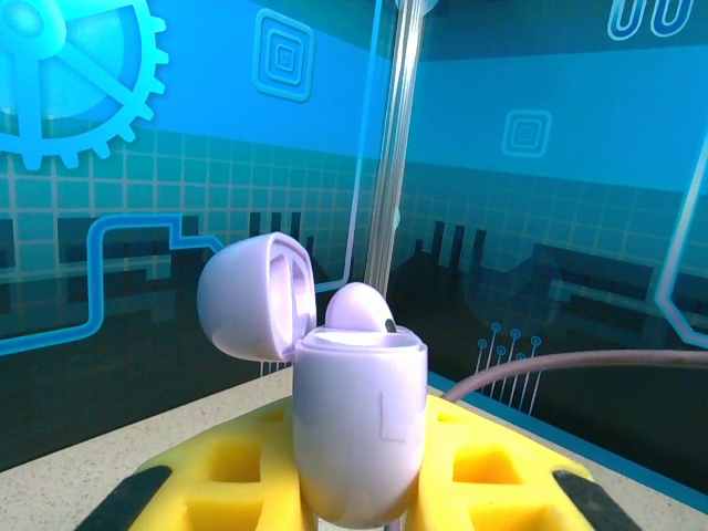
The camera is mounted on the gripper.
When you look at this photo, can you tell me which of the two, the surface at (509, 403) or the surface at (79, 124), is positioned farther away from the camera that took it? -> the surface at (509, 403)
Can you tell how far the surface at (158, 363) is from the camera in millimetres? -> 613 mm
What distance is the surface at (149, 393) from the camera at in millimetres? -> 612 mm
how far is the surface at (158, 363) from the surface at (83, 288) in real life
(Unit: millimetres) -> 156 mm
